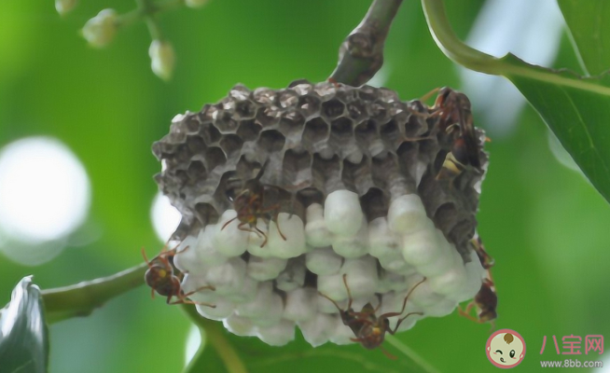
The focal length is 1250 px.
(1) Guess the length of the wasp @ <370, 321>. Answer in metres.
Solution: 0.015
